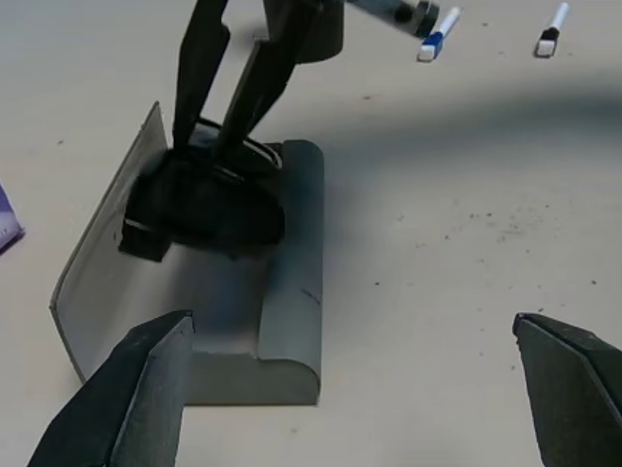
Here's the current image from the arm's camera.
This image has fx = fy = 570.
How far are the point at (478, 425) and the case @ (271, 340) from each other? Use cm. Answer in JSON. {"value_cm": 7.4}
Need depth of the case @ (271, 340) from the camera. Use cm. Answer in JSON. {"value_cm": 19.2}
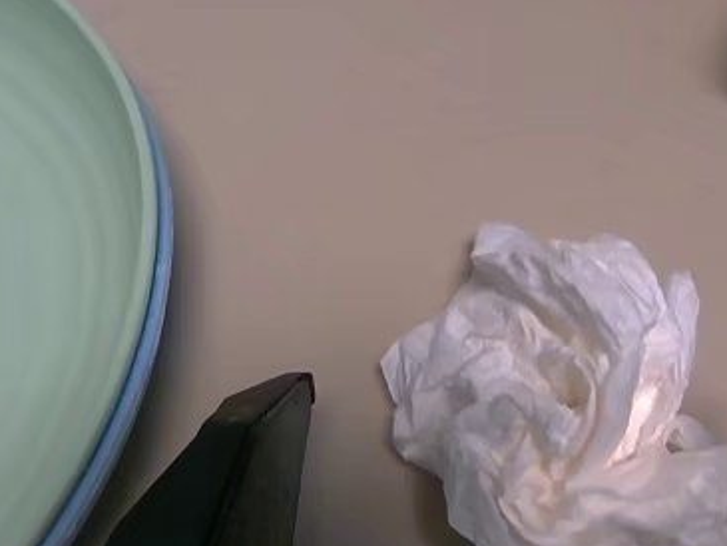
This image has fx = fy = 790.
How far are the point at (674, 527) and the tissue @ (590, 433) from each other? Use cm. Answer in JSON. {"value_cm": 1.9}
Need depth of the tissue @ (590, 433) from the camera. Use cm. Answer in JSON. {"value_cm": 11.7}
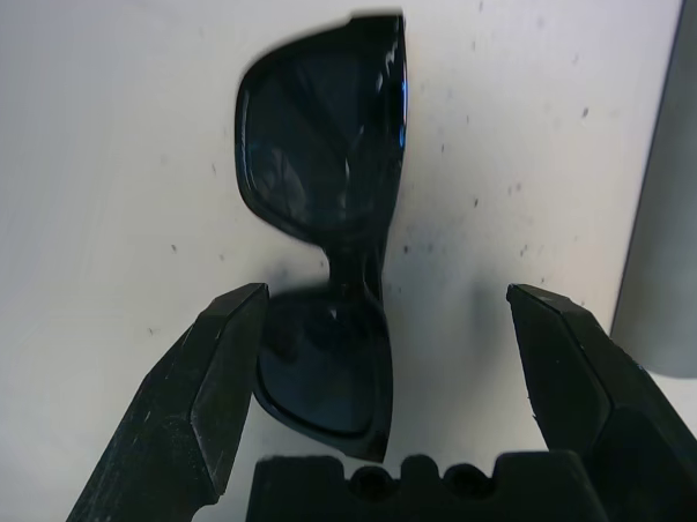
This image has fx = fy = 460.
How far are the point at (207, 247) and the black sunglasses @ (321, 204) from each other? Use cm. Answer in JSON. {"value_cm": 4.5}
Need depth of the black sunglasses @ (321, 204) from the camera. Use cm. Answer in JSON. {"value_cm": 13.1}
